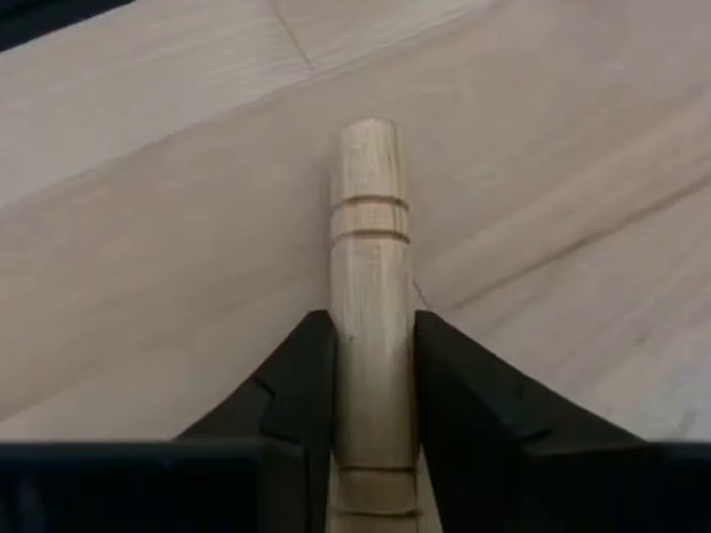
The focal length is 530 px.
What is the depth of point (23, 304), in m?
0.096
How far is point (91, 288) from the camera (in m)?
0.097
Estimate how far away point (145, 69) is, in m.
0.112
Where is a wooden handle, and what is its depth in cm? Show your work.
Pixel: (373, 314)
Edge pixels: (337, 325), (412, 324)
Size in pixels = sqrt((412 - 337)**2 + (325 - 324)**2) = 75 px
Actual size ~ 1.3 cm
Distance from the camera = focal length * actual size / size in pixels = 530 * 1.3 / 75 = 9.2 cm
